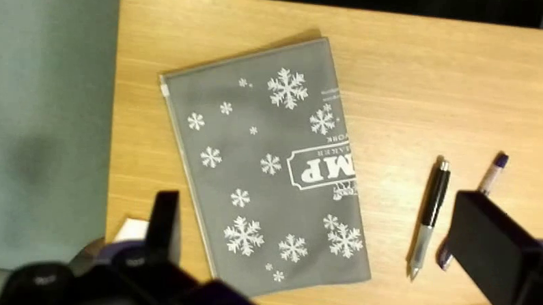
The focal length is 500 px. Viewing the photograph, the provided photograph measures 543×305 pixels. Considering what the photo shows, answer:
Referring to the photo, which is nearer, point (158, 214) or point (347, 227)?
point (158, 214)

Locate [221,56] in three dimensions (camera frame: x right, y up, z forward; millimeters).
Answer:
(-52, 99, 510)

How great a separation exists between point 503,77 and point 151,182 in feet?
1.26

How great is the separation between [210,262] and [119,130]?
18.0cm

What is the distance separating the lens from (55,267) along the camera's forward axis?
0.11m

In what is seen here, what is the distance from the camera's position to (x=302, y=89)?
1.707 ft

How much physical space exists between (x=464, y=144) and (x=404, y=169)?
0.07 m

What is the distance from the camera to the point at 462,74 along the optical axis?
53.7cm

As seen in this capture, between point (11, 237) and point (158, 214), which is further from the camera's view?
point (11, 237)

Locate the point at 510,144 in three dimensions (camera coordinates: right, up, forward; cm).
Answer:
(25.2, 0.8, 56.2)

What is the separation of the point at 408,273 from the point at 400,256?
0.076 feet

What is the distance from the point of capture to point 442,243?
1.921 ft

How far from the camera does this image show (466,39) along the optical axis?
20.82 inches

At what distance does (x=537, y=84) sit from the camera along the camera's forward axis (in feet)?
1.80

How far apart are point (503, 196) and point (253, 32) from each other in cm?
32.7

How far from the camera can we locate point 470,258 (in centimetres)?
15.5

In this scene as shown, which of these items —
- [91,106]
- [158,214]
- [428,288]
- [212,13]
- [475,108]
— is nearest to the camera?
[158,214]

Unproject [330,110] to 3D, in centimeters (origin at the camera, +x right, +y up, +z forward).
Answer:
(6.0, 4.3, 52.9)

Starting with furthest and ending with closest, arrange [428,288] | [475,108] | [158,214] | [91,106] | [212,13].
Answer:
[91,106] > [428,288] > [475,108] > [212,13] > [158,214]

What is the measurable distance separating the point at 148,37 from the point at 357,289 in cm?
36.7

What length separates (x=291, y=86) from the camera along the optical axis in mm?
518

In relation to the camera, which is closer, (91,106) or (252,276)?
(252,276)

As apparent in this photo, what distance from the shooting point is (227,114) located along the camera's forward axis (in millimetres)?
521
